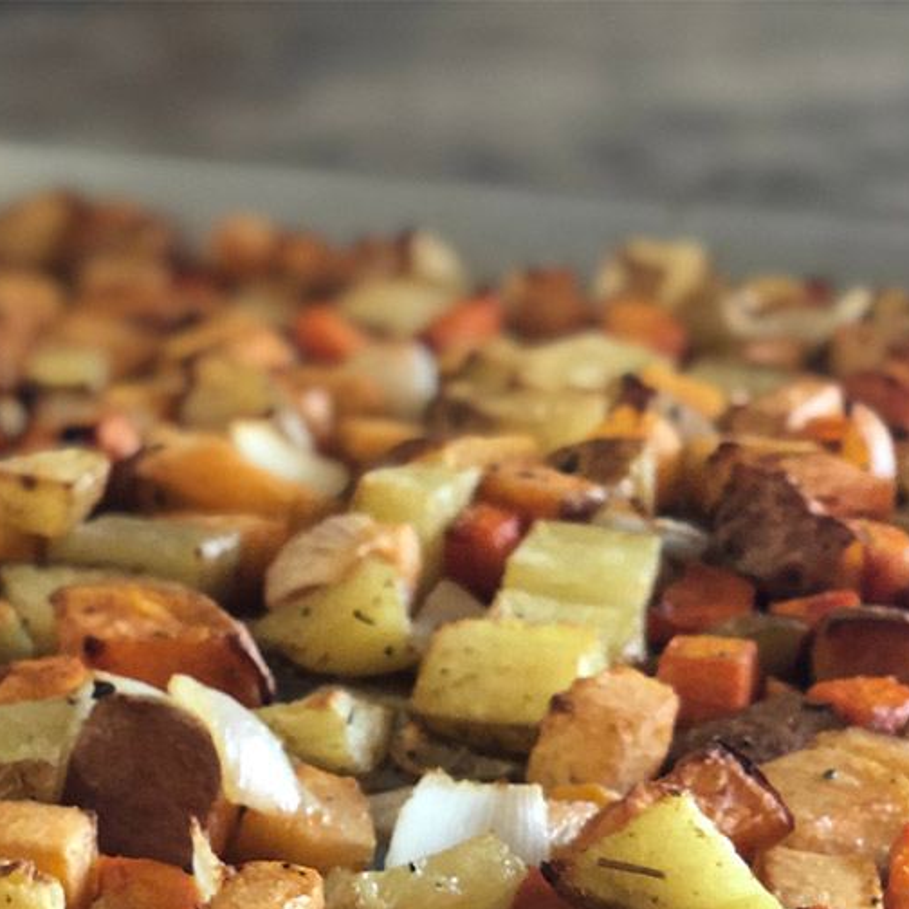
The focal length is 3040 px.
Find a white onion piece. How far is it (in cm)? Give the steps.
Pixel: (469, 817)
Endpoints: (395, 821), (543, 816)
Size in the image = sqrt((543 - 395)^2 + (821 - 816)^2) = 148 px
Real size: about 1.7 cm
Depth = focal length * real size / size in the image = 3040 * 1.7 / 148 = 34.9 cm
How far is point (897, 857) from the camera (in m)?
0.340
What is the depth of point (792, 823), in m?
0.348
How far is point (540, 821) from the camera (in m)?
0.349
